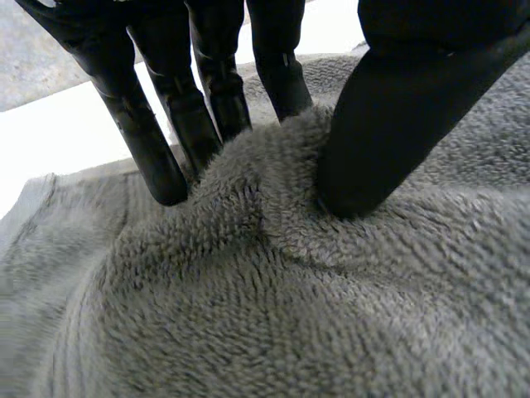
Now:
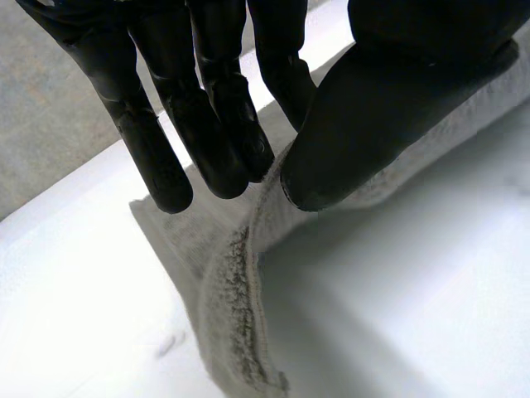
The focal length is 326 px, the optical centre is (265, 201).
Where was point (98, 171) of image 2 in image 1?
out of view
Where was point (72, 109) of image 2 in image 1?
out of view
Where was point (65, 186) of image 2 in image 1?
out of view
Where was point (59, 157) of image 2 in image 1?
out of view
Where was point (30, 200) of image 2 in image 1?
out of view
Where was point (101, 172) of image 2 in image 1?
out of view
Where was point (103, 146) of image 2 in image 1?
out of view
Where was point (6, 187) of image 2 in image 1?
out of view
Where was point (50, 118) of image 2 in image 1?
out of view
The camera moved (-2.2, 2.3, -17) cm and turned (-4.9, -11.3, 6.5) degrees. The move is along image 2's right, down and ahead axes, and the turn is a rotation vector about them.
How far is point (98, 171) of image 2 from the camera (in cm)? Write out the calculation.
Match in image 1: out of view, so can't triangulate
Depth by eye ≈ 62.7 cm
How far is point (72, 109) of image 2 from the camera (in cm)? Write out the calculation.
Match in image 1: out of view, so can't triangulate
Depth by eye ≈ 64.3 cm
